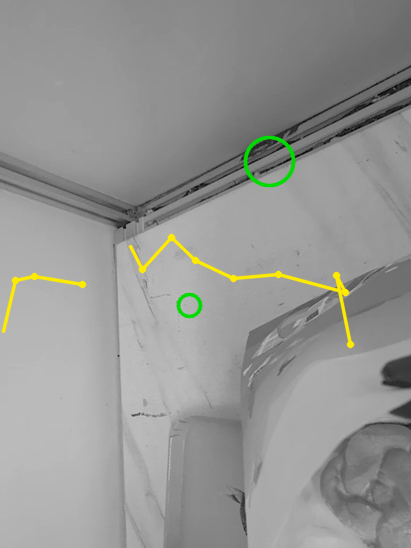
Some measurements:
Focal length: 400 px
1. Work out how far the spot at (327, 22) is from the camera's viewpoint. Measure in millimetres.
444 mm
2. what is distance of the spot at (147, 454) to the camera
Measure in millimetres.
528 mm
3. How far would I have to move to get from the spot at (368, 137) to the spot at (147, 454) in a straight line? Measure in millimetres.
450 mm
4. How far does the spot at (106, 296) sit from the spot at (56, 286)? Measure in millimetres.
84 mm
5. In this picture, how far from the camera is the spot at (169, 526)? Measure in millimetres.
458 mm
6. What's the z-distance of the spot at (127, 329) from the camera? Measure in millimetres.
613 mm
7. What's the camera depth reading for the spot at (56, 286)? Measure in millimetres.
599 mm
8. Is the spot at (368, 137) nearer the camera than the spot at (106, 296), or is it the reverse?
the spot at (368, 137)
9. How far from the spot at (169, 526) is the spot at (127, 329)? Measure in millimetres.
298 mm
